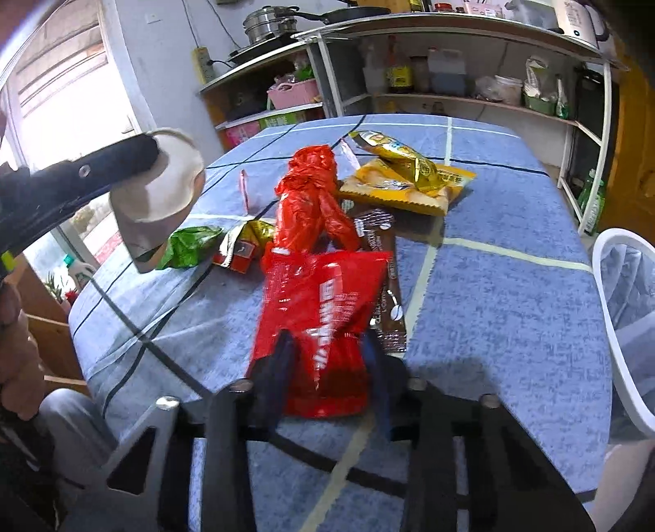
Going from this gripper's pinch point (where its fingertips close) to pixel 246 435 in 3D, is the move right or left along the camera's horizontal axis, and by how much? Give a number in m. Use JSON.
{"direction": "left", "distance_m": 0.025}

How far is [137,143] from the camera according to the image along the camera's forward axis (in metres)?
0.078

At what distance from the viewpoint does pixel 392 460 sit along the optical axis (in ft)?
0.274

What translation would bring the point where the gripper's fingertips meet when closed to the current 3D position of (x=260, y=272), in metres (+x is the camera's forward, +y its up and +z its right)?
(0.054, 0.039, -0.050)

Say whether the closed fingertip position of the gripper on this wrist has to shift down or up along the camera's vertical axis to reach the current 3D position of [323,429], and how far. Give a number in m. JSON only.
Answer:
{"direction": "down", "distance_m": 0.034}

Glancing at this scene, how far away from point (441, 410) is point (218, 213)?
29.0 cm

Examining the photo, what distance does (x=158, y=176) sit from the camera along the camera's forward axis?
0.096 metres

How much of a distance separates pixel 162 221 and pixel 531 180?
1.079ft

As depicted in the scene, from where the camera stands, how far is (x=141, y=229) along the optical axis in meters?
0.101

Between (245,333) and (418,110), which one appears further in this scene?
(418,110)

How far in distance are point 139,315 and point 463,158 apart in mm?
385

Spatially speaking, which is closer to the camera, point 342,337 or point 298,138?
point 342,337

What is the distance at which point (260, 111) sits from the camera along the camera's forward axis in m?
1.000

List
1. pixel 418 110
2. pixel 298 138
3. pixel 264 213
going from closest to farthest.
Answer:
pixel 264 213 < pixel 298 138 < pixel 418 110

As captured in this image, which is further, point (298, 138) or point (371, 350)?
point (298, 138)

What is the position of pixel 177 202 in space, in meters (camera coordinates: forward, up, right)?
(0.104, 0.035, -0.072)

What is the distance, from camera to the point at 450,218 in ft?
0.589

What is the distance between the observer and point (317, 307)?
11.6 centimetres

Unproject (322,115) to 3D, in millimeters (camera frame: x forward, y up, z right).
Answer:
(934, 693, -15)

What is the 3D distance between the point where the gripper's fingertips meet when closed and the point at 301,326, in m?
0.024

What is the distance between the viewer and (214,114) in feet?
3.431

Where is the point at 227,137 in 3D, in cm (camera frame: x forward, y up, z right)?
(116.2, 76.0, -54.1)

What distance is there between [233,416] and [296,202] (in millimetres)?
134

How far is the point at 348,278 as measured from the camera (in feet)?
0.391

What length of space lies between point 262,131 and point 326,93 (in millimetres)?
402

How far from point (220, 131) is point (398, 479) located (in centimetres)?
149.0

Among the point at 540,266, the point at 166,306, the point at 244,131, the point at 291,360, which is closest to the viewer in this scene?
the point at 291,360
